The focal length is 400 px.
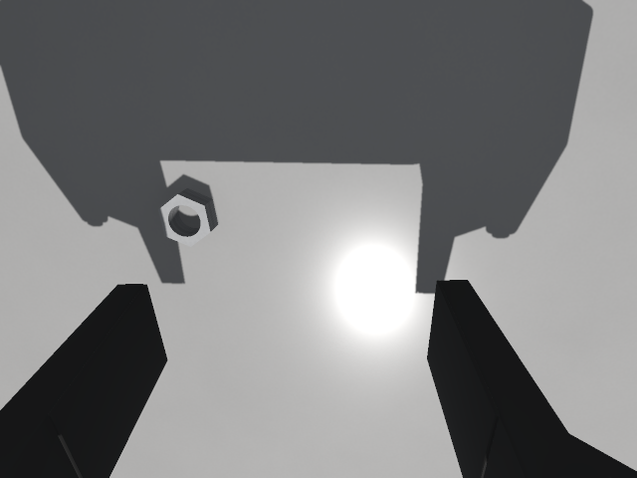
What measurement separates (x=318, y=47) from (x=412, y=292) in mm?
70

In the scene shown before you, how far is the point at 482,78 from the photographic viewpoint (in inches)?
3.66

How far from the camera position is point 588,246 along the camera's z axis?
0.346ft

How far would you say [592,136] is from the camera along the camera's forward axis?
9.6 cm

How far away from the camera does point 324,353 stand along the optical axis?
0.125 meters

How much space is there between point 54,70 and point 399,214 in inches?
3.77

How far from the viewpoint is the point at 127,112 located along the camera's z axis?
4.03 inches

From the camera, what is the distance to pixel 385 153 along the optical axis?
101 millimetres

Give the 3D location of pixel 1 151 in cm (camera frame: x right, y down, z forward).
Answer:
(-8.7, -2.4, 10.9)

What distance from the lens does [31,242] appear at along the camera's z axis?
0.119m

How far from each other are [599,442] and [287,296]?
11.3 cm

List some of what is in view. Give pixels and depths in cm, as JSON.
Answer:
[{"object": "nut", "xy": [176, 223], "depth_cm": 10.9}]

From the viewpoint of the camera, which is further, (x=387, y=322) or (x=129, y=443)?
(x=129, y=443)

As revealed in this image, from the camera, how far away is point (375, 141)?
10.0 cm

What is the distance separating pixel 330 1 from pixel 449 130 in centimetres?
4.1

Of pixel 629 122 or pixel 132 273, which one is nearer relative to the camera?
pixel 629 122

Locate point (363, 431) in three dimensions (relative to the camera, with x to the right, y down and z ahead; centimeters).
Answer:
(1.5, 6.6, 13.5)

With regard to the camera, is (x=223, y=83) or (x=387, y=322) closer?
(x=223, y=83)
